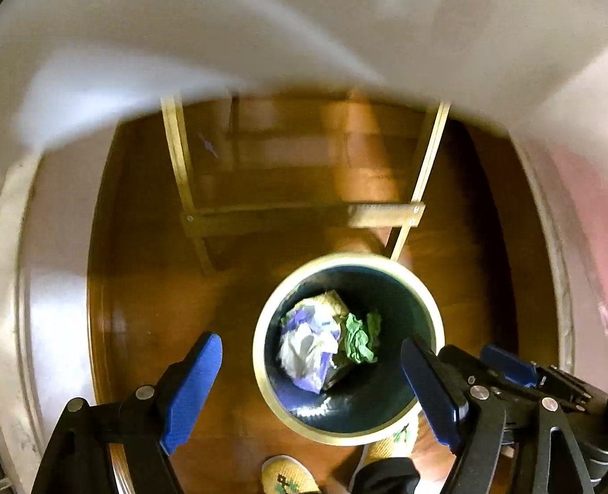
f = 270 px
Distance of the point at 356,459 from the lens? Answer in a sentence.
The point at 356,459 lies at roughly 45.9 cm from the camera.
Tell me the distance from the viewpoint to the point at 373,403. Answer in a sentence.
The point at 373,403 lies at roughly 36.1 cm from the camera.
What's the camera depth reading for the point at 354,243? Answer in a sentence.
The range from the camera to the point at 354,243 is 59.9 cm.
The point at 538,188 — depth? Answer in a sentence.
The point at 538,188 appears at a camera distance of 35.6 cm.
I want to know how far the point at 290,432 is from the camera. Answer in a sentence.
Looking through the camera, the point at 290,432 is about 47.2 cm away.
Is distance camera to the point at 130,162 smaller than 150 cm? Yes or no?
Yes.
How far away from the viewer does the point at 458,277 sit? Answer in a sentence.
The depth of the point at 458,277 is 60.6 cm.
